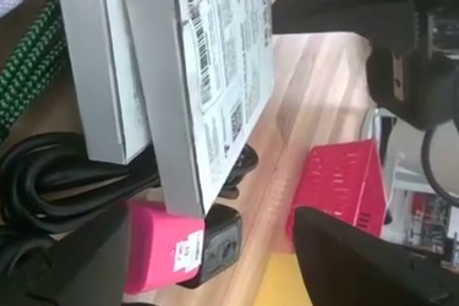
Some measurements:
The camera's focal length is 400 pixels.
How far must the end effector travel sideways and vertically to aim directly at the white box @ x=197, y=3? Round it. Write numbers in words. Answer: zero centimetres left and six centimetres up
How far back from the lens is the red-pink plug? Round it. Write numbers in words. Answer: fifteen centimetres
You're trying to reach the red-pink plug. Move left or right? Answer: left
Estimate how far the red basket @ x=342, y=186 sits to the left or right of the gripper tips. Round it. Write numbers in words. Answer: thirteen centimetres right
